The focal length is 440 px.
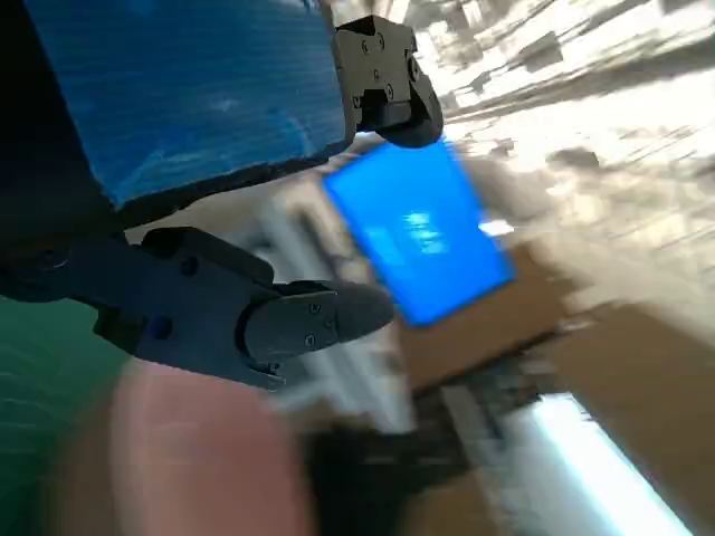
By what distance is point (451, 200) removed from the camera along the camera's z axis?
1.31 m

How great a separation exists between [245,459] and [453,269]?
1122mm

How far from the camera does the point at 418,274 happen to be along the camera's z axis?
4.590 feet

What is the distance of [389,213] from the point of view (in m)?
1.31

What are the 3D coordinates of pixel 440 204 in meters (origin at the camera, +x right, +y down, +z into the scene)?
(0.254, -0.198, 1.314)

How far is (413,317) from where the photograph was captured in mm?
1460

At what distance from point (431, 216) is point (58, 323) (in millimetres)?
1116

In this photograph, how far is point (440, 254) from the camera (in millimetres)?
1373

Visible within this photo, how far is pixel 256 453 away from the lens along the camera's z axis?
1.212 feet

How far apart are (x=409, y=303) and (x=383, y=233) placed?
25.6cm

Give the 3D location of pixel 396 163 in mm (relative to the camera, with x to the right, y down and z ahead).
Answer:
(115, -309, 1262)

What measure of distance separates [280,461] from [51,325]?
0.21 metres

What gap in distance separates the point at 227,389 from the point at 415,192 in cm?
103.2

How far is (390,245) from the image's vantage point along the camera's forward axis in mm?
1356

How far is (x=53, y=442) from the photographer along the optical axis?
0.904 feet

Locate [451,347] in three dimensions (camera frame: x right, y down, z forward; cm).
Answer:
(77.3, 62.1, 353.5)

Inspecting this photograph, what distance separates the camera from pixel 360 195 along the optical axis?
129.2 cm
